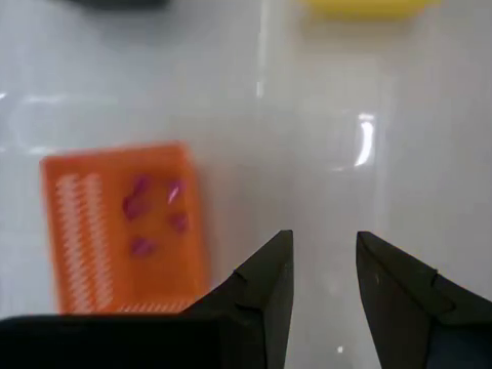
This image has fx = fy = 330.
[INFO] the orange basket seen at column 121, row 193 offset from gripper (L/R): 0.170 metres to the left
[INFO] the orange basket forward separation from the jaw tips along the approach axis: 0.185 metres
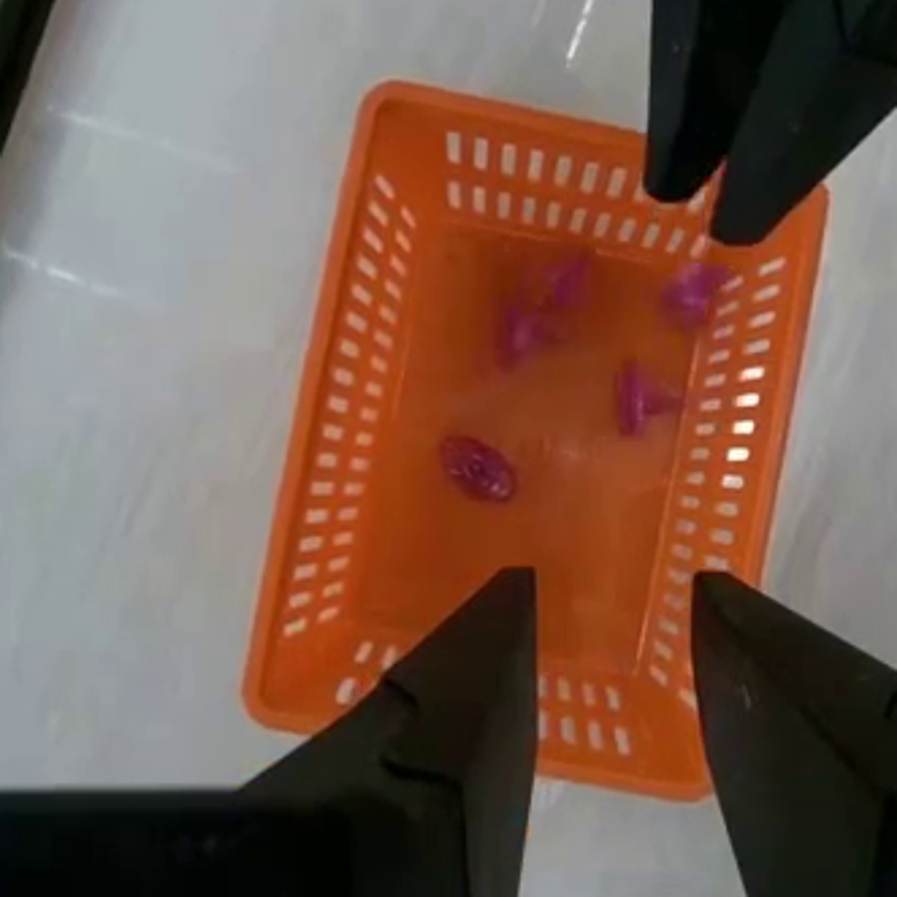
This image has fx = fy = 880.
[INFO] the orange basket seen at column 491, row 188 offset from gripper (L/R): 0.023 metres to the left
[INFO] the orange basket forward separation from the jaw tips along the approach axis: 0.151 metres
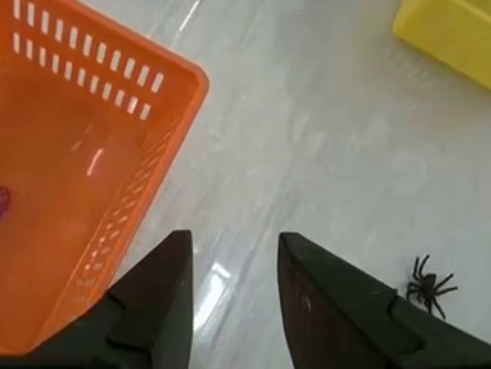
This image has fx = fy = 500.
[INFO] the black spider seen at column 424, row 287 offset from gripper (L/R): 0.114 metres to the right
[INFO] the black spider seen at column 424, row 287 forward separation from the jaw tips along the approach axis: 0.132 metres
